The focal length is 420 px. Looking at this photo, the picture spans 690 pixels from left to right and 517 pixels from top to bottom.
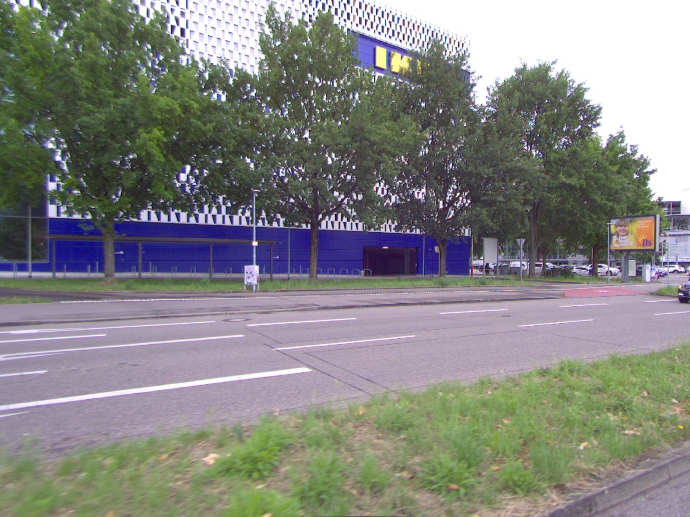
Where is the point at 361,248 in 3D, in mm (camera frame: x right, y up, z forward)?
(1720, 1010, 44311)

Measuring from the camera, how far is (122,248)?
33.1 m

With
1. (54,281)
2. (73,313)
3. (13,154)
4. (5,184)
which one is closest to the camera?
(73,313)

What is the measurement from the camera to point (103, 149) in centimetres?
1957

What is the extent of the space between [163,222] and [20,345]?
2869cm

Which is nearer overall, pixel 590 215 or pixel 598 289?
pixel 598 289

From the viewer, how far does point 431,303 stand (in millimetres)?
16100

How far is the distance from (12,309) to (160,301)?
3890 millimetres

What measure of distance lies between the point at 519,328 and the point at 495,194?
68.2ft

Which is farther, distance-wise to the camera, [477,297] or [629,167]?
[629,167]

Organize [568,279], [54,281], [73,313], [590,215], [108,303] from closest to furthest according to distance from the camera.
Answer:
[73,313] < [108,303] < [54,281] < [568,279] < [590,215]

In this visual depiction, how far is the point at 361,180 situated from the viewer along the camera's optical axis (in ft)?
79.0

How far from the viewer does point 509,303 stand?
15.7m

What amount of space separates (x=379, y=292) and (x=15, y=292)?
1347 cm

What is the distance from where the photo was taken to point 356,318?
11.2 metres

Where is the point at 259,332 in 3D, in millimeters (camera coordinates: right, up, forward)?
(-1745, -1465, 8802)

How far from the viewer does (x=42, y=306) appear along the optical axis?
13.1 meters

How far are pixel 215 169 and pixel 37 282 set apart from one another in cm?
958

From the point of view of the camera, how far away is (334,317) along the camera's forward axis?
1135 centimetres

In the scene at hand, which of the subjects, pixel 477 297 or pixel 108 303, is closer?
pixel 108 303

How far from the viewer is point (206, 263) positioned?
36228mm

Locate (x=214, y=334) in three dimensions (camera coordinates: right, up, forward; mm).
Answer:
(-2560, -1443, 8519)

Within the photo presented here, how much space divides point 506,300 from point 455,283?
9.33 metres
